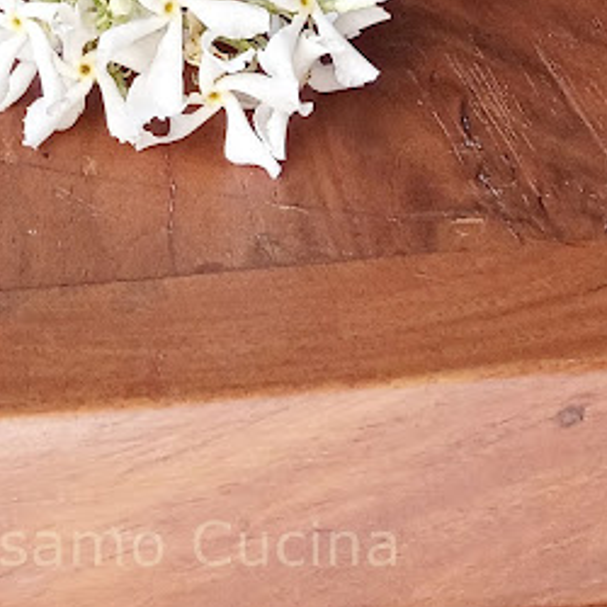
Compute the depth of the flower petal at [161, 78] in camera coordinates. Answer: 0.401 metres
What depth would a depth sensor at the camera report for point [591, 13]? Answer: 0.440 metres
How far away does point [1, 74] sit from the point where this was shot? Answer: 0.406 metres
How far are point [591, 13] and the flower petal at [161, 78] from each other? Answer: 0.072 metres
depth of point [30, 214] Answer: 0.396 metres
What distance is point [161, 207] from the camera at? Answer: 0.399 metres
